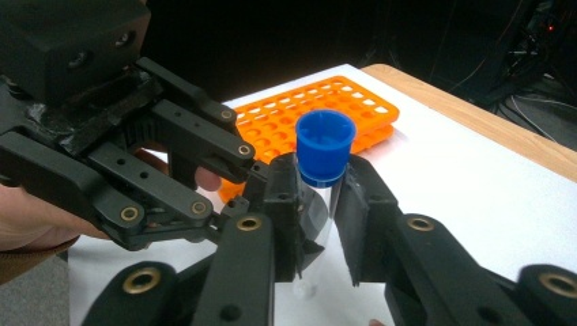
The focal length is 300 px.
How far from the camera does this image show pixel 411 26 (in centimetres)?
138.9

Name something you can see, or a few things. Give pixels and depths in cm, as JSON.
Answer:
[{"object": "blue cap", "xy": [325, 146], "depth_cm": 6.8}]

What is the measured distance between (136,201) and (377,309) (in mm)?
209

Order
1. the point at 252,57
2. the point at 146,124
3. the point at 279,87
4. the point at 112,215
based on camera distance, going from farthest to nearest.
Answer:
the point at 252,57 > the point at 279,87 > the point at 146,124 > the point at 112,215

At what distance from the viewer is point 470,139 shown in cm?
39.3

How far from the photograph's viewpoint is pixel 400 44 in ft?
4.782

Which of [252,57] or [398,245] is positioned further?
[252,57]

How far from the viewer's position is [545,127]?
1425 mm

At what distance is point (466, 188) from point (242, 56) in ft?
3.098

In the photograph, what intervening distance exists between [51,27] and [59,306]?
119.0cm

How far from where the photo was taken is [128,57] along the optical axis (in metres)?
0.133

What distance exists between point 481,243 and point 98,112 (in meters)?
0.318

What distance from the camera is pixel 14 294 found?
3.242 ft

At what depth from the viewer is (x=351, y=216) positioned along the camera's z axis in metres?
0.081

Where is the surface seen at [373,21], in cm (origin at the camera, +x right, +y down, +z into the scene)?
(42.4, -70.1, 145.6)

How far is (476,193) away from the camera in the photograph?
32.3 centimetres

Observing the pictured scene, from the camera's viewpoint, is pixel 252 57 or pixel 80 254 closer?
pixel 80 254

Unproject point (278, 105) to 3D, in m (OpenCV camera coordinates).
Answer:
(-0.012, -0.075, 0.386)
